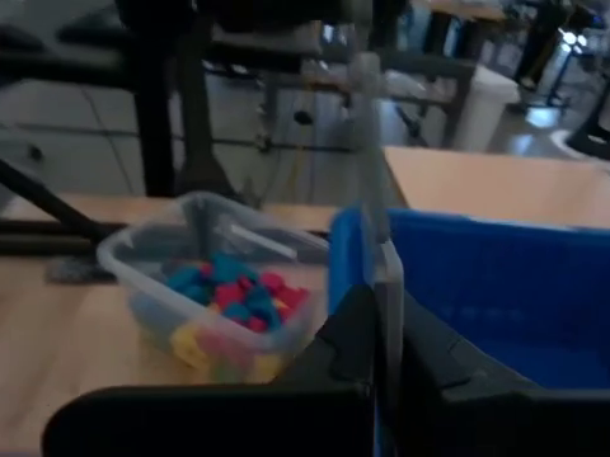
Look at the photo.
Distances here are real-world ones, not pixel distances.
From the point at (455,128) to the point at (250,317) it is 236cm.
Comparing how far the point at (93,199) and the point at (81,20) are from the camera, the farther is the point at (81,20).
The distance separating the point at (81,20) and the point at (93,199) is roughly 48cm.
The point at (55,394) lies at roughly 50cm from the camera.
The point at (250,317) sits 51cm from the camera.
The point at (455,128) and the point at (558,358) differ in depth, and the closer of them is the point at (558,358).
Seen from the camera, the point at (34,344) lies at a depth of 56cm.
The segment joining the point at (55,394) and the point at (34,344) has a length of 9cm.
